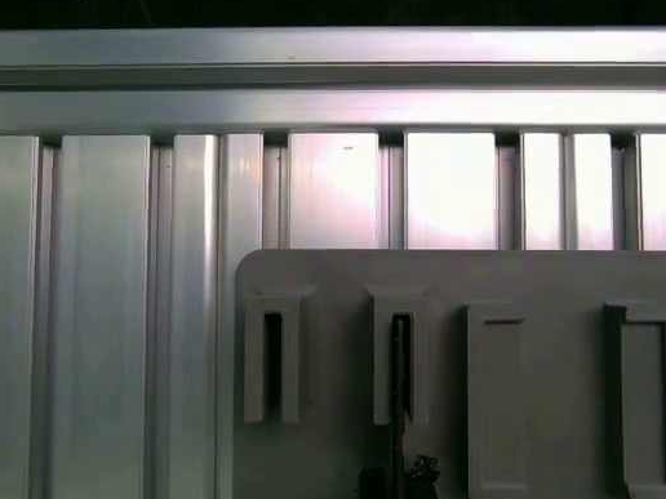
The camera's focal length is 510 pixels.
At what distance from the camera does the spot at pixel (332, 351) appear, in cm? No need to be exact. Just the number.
16

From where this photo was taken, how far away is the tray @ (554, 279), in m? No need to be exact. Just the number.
0.16

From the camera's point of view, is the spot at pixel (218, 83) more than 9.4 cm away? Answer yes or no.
yes

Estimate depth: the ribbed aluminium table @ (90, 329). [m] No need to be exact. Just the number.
0.17

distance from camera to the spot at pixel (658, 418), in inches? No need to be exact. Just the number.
6

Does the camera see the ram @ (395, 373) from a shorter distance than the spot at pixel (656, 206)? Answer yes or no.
yes

